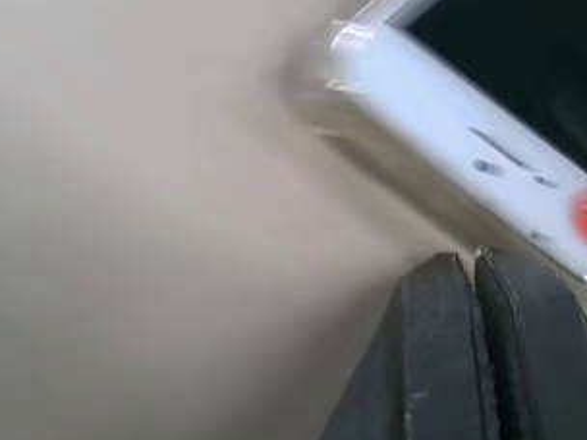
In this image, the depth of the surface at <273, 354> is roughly 0.093 m.
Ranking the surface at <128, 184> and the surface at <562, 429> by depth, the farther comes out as the surface at <128, 184>.
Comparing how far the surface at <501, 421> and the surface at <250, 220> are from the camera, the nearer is the surface at <501, 421>.
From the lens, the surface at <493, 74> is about 0.113 m away.
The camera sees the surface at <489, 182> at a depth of 0.104 m.
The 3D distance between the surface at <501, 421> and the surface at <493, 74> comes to 0.064 m.
